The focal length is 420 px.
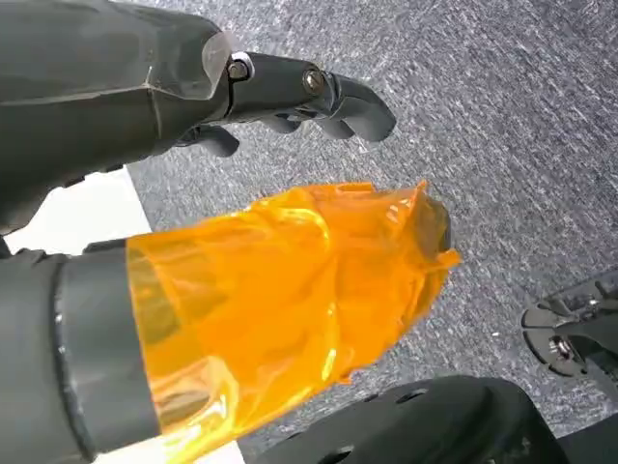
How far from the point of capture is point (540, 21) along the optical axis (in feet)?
1.661

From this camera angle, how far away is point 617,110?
467 millimetres

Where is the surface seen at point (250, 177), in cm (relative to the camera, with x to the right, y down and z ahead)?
(-12.8, -11.8, 89.3)

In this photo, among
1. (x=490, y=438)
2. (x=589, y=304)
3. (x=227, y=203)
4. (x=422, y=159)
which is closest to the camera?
(x=490, y=438)

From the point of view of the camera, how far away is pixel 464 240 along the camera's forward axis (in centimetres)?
59.4

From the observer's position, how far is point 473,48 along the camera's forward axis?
561 mm

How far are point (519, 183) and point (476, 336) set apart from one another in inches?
8.72

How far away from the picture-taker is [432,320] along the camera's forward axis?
638mm

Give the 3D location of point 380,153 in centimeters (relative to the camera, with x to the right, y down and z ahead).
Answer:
(11.5, -12.7, 67.3)

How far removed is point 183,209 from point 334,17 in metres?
0.612

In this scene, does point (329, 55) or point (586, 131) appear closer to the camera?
point (586, 131)

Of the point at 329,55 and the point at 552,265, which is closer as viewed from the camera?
the point at 552,265

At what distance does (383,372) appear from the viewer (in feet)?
2.308

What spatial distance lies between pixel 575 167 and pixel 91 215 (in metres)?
1.125

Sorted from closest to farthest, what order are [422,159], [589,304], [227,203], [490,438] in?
[490,438] < [589,304] < [422,159] < [227,203]

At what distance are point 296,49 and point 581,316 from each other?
0.623 metres

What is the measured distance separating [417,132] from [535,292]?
274mm

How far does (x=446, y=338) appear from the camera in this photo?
62.5 centimetres

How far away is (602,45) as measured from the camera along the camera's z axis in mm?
469

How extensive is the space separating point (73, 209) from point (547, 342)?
1124 millimetres

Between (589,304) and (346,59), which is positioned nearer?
(589,304)

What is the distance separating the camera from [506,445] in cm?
7.9

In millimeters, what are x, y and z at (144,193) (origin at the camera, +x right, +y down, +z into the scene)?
(-498, -115, 1228)
